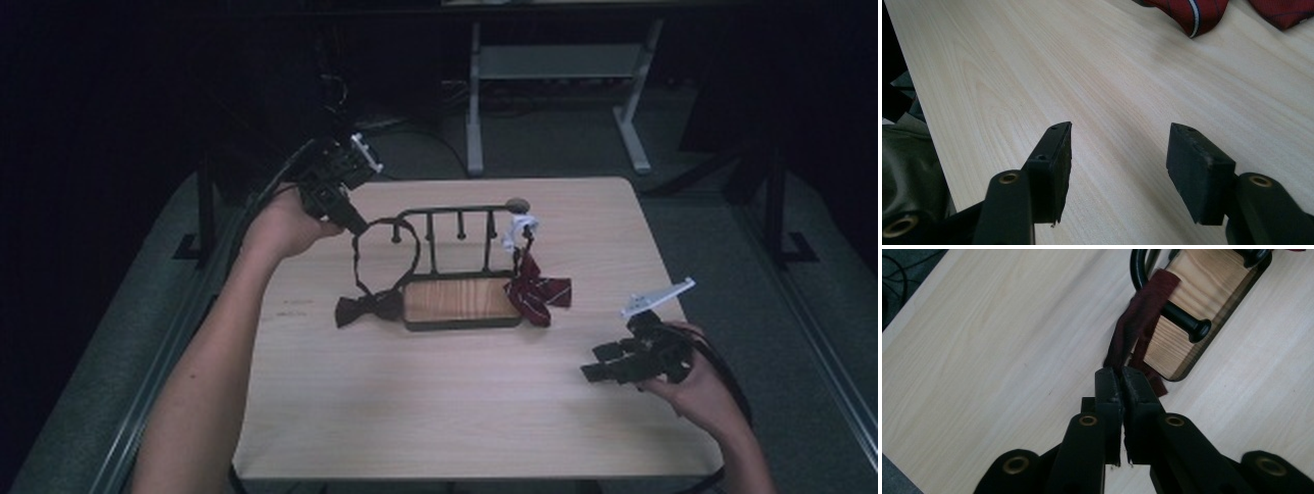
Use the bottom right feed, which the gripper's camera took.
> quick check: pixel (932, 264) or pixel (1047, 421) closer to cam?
pixel (1047, 421)
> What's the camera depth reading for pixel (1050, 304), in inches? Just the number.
12.0
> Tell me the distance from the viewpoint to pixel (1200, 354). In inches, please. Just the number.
11.2
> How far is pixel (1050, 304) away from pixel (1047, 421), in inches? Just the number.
6.3
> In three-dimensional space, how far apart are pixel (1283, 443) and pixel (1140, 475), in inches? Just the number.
7.1
